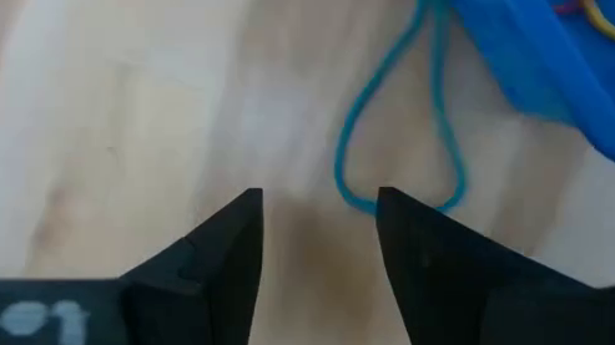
The separation between the fingertips and the blue bin located at [593, 80] measures 70 mm.
